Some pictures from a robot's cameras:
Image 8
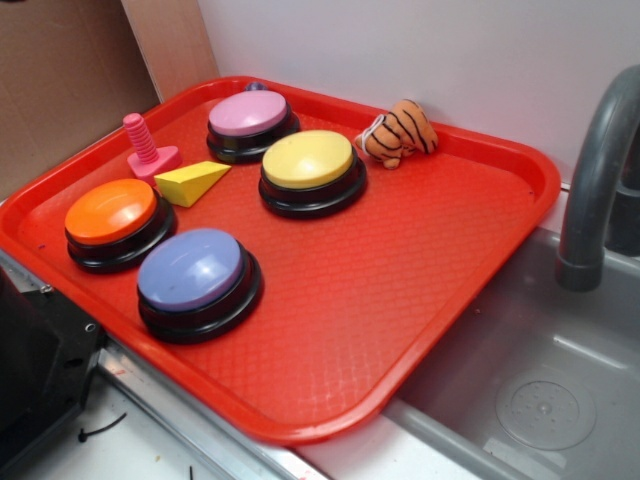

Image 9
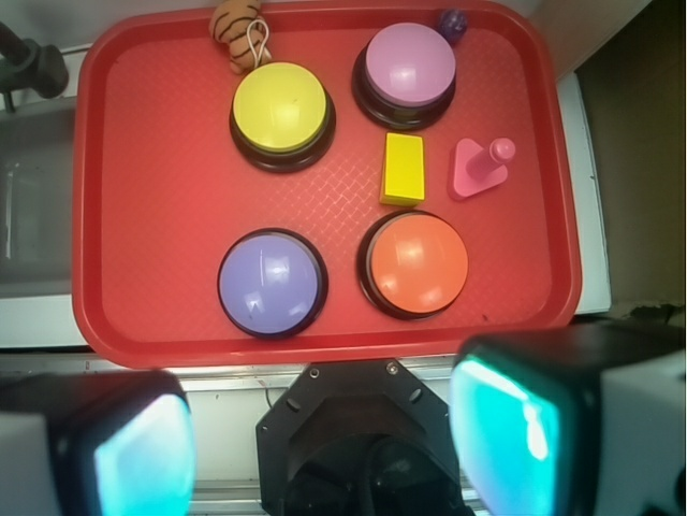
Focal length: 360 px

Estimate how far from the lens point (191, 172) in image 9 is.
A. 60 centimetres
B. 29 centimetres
B
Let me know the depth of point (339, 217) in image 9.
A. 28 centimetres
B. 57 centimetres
A
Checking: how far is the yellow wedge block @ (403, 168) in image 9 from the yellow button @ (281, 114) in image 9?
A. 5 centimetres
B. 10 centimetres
B
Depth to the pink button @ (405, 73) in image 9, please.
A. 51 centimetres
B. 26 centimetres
B
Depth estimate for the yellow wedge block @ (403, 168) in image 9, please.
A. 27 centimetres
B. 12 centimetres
A
